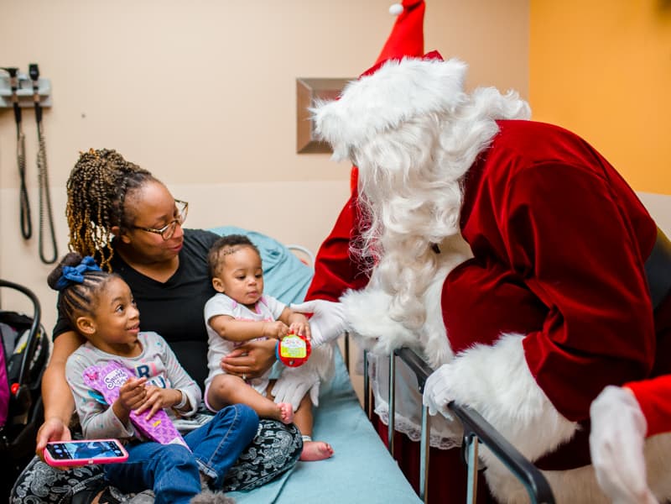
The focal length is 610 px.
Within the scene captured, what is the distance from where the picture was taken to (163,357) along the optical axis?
6.11ft

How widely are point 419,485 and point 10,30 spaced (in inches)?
105

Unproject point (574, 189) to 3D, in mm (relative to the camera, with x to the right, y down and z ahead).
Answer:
(456, -119, 1164)

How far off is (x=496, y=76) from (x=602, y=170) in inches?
80.2

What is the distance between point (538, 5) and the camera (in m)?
3.06

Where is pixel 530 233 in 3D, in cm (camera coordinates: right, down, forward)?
(39, -4, 122)

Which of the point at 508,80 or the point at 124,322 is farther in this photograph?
the point at 508,80

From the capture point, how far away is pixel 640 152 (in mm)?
2322

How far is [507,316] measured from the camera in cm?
135

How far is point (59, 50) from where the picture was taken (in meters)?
2.88

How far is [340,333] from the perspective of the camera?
1.91 m

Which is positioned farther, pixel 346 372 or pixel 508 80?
pixel 508 80

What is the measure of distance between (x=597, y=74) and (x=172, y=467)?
2.25 metres

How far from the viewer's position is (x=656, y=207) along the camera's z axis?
224 cm

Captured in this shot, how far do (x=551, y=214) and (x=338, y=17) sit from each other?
2.19m

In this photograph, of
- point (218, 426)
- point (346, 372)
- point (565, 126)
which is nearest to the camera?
point (218, 426)

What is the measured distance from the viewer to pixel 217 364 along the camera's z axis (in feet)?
6.36

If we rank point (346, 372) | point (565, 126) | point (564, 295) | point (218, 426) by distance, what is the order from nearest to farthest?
point (564, 295) < point (218, 426) < point (346, 372) < point (565, 126)

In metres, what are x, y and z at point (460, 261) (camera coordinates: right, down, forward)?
(0.31, 0.02, 1.53)

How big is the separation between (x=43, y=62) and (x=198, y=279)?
157 cm

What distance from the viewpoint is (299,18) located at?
9.87 feet

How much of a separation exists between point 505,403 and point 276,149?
83.3 inches

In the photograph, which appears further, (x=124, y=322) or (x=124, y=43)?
(x=124, y=43)
